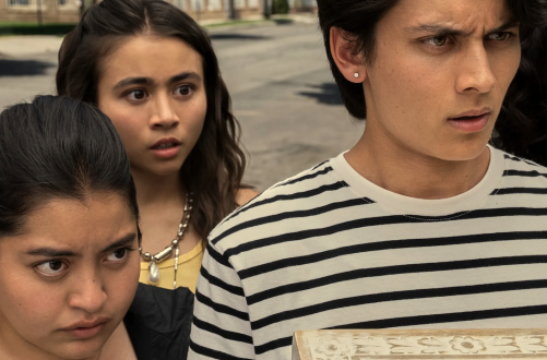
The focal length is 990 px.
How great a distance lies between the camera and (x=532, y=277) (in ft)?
5.36

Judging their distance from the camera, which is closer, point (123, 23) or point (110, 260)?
point (110, 260)

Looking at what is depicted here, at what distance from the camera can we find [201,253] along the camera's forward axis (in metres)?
2.95

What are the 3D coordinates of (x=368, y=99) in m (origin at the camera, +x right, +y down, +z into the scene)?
(0.17, -0.14, 1.78)

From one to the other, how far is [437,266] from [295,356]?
31 centimetres

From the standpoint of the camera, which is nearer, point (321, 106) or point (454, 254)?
point (454, 254)

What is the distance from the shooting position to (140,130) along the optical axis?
9.58 feet

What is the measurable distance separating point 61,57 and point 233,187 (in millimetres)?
696

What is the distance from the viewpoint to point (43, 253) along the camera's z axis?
1888 millimetres

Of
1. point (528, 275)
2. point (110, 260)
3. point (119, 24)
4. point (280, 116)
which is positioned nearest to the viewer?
point (528, 275)

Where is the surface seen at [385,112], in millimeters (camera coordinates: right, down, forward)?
(191, -114, 1683)

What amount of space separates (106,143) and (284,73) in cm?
1633

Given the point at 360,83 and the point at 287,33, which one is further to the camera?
the point at 287,33

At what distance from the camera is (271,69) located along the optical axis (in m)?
19.0

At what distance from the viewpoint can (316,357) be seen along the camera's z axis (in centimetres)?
142

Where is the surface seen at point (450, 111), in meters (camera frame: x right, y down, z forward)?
(0.29, -0.11, 1.61)

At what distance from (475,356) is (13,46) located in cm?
2302

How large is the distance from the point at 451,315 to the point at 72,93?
1.79 meters

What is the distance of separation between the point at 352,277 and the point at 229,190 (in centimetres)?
156

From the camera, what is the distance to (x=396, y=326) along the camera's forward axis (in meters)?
1.62

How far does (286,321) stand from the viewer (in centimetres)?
161

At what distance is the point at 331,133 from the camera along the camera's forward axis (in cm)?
1174

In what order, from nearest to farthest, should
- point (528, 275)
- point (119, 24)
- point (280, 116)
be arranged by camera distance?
point (528, 275) → point (119, 24) → point (280, 116)
